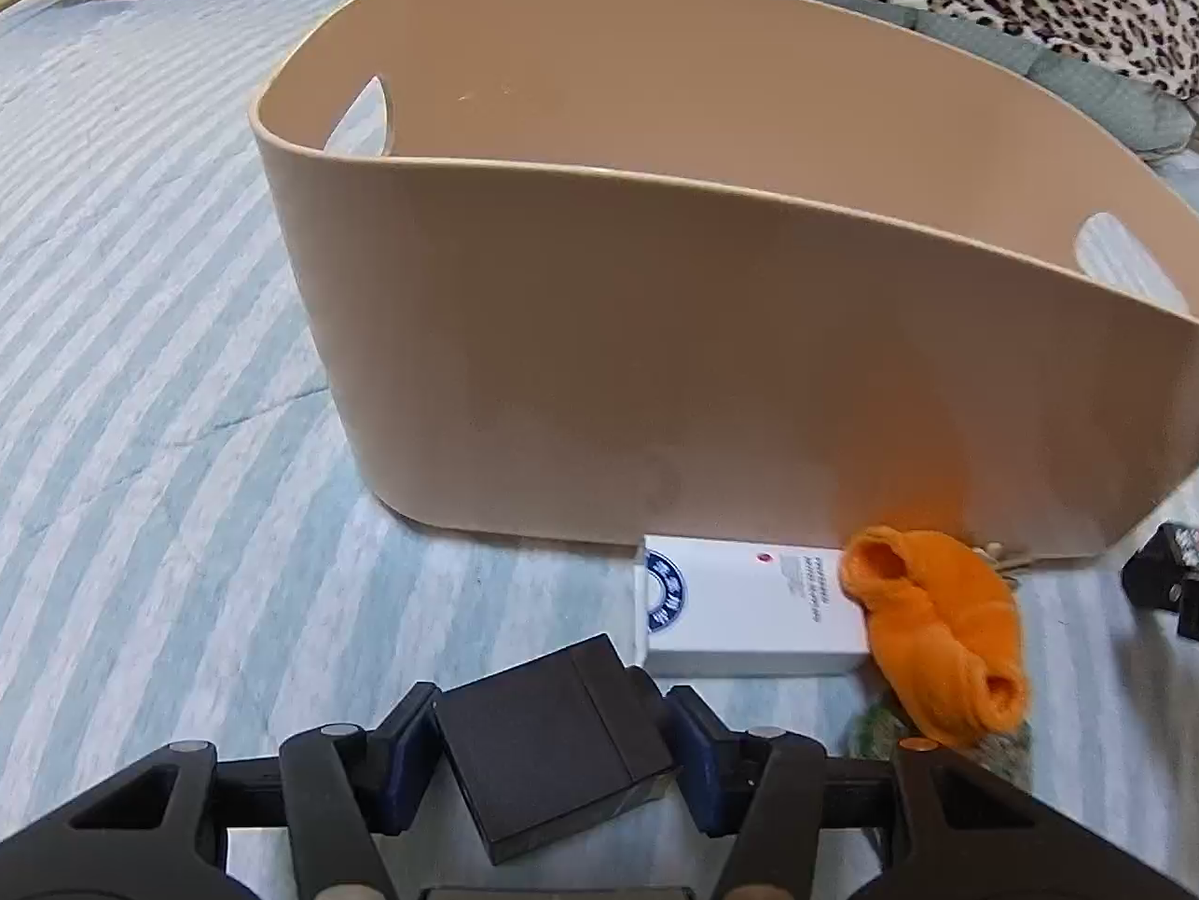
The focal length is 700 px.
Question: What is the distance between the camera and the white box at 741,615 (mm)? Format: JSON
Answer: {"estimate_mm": 168}

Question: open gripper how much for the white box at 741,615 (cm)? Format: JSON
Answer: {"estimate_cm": 3.5}

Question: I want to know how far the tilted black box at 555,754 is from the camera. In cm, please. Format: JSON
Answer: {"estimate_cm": 12.2}

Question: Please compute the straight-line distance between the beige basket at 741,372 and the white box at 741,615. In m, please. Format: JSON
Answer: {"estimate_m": 0.066}

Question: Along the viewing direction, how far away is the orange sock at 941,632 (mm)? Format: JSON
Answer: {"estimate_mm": 146}

